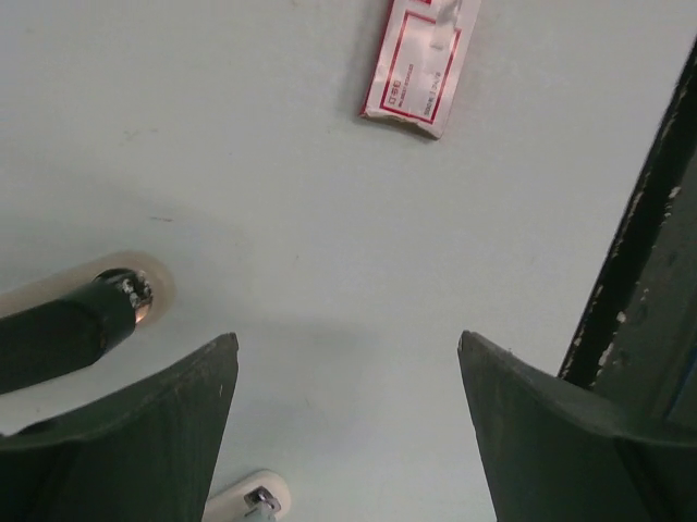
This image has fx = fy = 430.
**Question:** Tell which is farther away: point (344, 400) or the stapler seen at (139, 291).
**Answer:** point (344, 400)

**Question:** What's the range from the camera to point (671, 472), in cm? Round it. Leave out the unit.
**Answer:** 5

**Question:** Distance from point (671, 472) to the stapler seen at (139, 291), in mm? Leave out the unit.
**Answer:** 186

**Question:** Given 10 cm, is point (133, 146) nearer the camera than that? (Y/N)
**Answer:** N.

